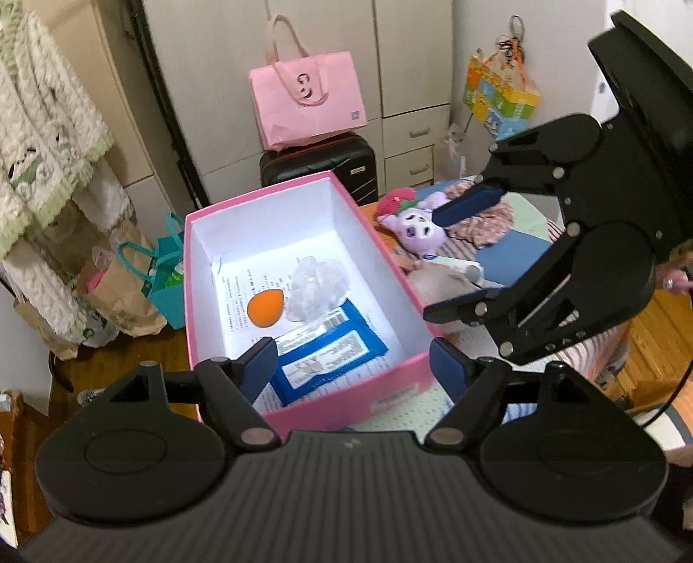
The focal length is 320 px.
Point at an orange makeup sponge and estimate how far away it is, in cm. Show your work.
Position in the image: (265, 309)
Edges: (265, 290), (265, 327)
Size in pixels = 327 - 290 = 37 px
True size ~ 4.4 cm
Distance = focal length * true size / size in pixels = 320 * 4.4 / 37 = 38.1 cm
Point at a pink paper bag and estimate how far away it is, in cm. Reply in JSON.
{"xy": [306, 104], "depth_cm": 84.5}
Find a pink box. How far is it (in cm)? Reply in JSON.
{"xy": [303, 409], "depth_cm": 21.9}
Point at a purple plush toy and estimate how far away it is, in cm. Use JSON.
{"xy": [416, 225], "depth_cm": 43.3}
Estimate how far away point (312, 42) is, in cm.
81.9
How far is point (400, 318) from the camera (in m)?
0.32
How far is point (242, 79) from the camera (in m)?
0.81
